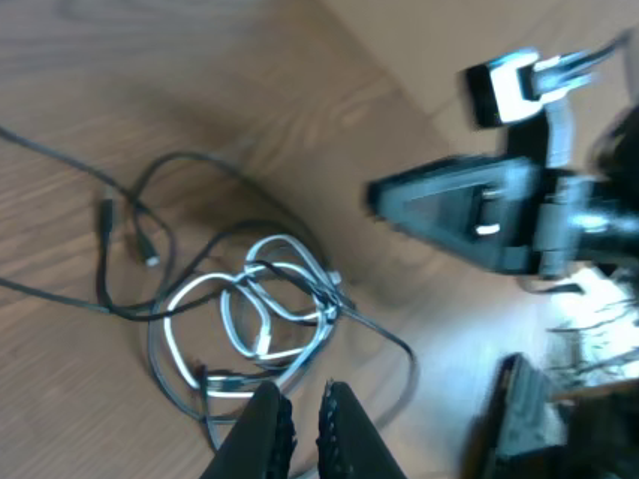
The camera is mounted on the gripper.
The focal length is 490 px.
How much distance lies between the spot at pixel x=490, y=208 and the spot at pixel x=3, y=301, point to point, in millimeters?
around 320 mm
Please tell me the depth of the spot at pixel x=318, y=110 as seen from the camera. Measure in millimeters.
around 701 mm
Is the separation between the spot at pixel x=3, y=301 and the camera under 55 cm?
yes
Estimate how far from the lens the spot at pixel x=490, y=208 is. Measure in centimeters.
around 28.0 cm
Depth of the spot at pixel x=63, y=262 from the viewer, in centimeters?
around 36.0 cm
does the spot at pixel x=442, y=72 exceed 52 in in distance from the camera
no
